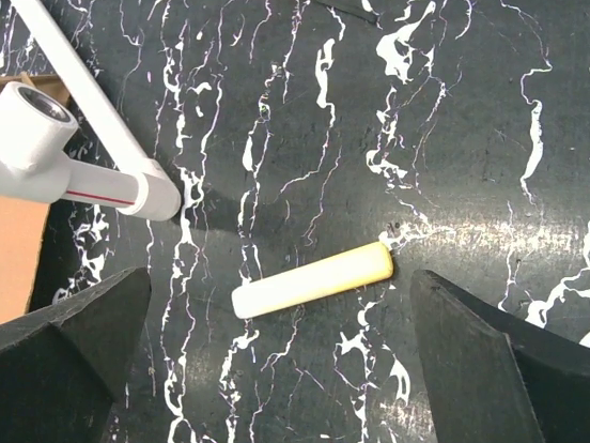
The yellow stick @ (x=313, y=279) is it farther from camera than point (x=448, y=352)? Answer yes or no.

yes

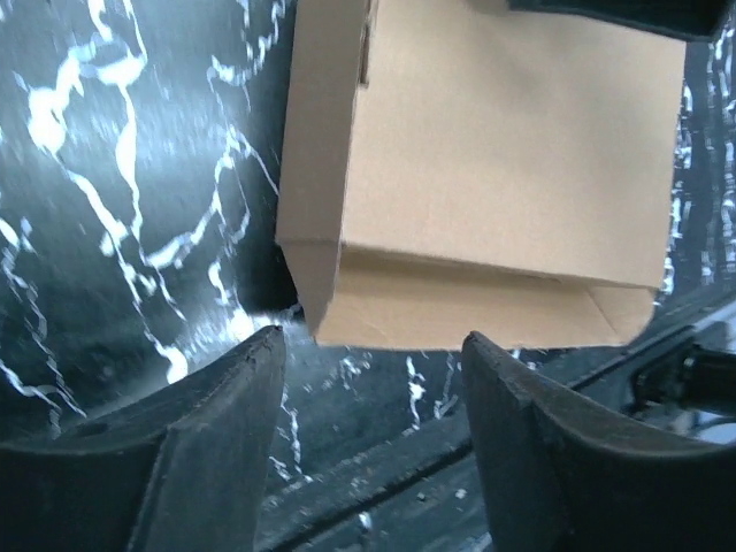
Point (x=55, y=163) is it farther from camera than the box @ (x=498, y=173)? Answer yes or no.

no

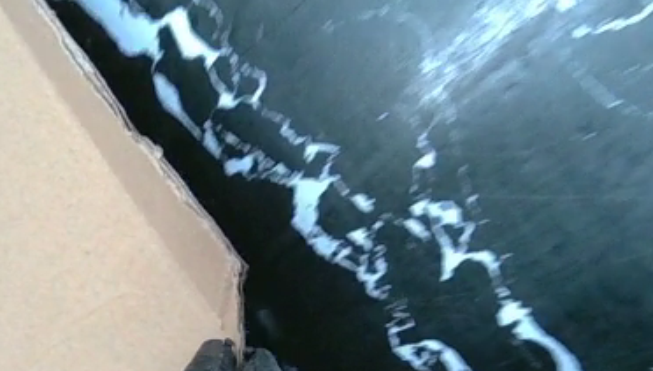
Point (x=93, y=111) is it farther from camera than point (x=522, y=160)? Answer yes or no.

yes

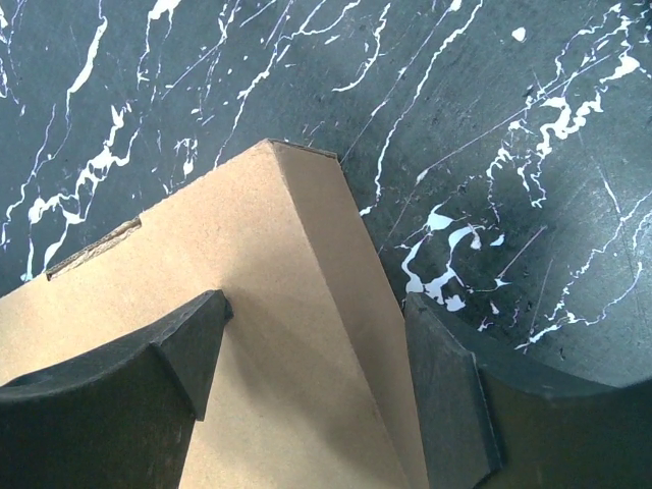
Point (x=519, y=332) is it farther from camera than point (x=273, y=265)? Answer yes or no.

yes

